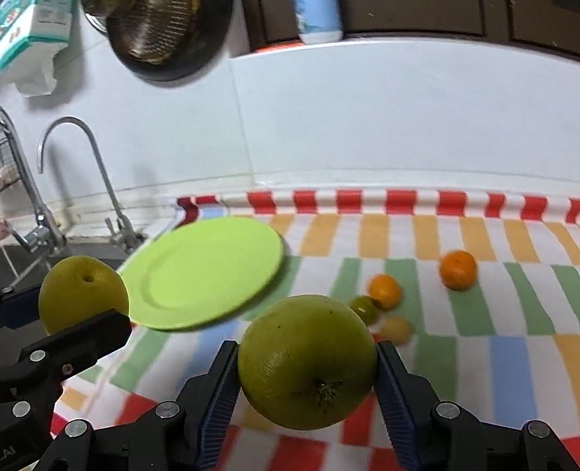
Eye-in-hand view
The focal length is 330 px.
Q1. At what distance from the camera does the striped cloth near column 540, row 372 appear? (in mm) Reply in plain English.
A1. Looking through the camera, the striped cloth near column 540, row 372 is about 196 mm away.

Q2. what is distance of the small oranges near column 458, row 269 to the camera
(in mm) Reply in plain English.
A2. The camera is separated from the small oranges near column 458, row 269 by 291 mm.

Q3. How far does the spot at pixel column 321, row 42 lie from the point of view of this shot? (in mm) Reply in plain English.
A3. The distance from the camera to the spot at pixel column 321, row 42 is 389 mm.

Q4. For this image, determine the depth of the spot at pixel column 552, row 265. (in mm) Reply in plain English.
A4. Along the camera's viewing axis, the spot at pixel column 552, row 265 is 301 mm out.

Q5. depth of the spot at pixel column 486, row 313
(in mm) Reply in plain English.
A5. The depth of the spot at pixel column 486, row 313 is 269 mm.

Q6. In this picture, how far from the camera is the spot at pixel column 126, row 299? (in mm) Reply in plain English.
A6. From the viewpoint of this photo, the spot at pixel column 126, row 299 is 142 mm away.

